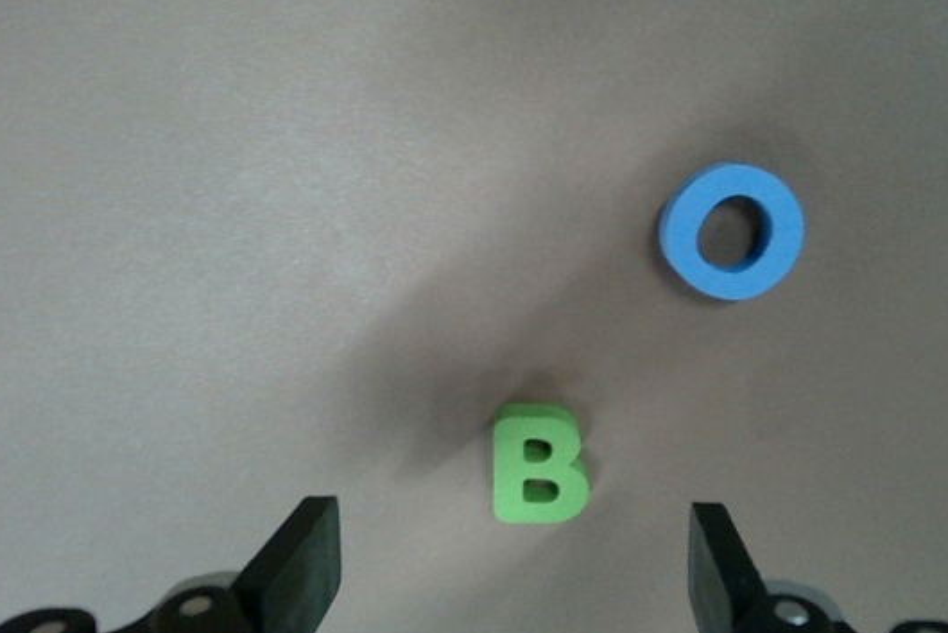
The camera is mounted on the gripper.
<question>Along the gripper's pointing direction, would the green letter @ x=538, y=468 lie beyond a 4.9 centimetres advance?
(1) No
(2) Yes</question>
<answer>1</answer>
